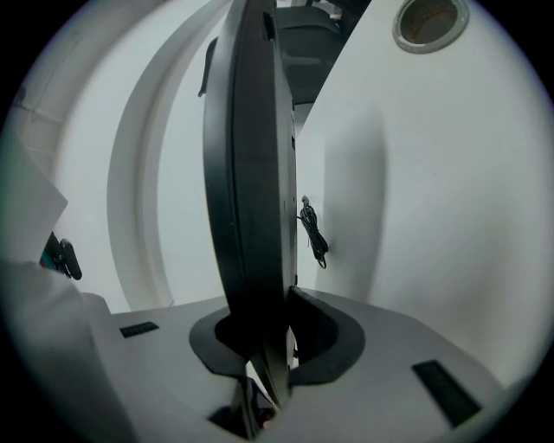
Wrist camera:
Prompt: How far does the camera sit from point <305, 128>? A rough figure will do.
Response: The camera is 28 cm from point <305, 128>.

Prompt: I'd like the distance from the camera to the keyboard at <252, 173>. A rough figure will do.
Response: Roughly 5 cm.

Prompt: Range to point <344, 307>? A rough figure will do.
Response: I'd estimate 6 cm.

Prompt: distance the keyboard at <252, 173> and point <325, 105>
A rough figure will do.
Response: That's roughly 24 cm.

